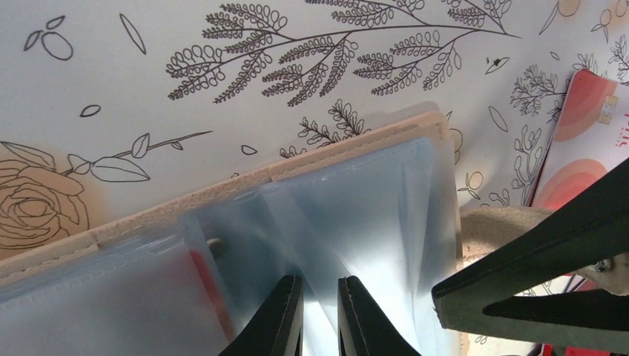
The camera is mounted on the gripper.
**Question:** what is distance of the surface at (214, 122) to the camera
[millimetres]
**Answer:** The surface at (214, 122) sits about 80 mm away.

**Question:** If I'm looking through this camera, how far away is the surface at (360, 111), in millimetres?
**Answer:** Maybe 93 mm.

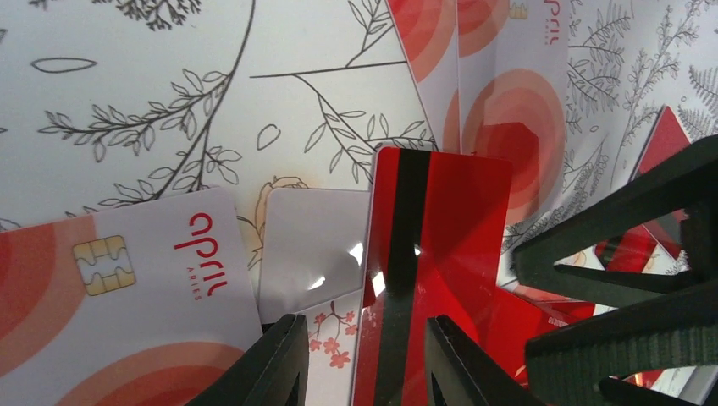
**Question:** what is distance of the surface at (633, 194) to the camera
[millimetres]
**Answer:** The surface at (633, 194) sits about 119 mm away.

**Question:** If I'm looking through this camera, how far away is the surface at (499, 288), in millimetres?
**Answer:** Maybe 137 mm.

